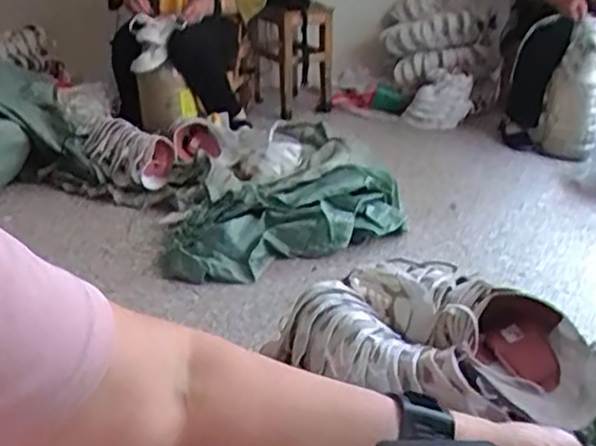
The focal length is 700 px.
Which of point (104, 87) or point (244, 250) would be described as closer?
point (244, 250)

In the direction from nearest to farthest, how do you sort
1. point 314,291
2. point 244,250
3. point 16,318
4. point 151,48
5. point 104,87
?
point 16,318
point 314,291
point 244,250
point 151,48
point 104,87

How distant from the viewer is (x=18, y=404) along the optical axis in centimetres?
26.8

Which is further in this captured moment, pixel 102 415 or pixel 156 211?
pixel 156 211

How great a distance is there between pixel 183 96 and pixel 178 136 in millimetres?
180

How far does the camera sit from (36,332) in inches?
10.89

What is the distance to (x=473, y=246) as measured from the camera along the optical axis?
1834 millimetres

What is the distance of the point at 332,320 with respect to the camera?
1.056 meters

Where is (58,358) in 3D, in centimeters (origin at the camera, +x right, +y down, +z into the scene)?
(-9.8, 5.5, 28.4)

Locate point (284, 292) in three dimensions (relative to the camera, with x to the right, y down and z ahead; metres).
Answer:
(-0.031, 0.165, 1.649)

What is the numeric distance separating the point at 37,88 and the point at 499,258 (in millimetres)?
1569

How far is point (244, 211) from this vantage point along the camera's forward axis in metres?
1.856

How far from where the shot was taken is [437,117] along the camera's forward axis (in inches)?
104.37

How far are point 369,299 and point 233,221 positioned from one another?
0.722m

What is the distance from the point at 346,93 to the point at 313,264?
1284mm

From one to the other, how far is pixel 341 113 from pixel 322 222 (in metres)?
1.116

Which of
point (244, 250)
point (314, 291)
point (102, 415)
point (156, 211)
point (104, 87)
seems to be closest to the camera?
point (102, 415)

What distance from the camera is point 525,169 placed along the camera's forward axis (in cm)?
219.3

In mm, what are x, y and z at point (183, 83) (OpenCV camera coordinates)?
(-386, -473, 2356)

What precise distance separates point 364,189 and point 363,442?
5.341ft

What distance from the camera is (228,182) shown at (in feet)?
6.724

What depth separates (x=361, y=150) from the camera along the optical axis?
2528mm
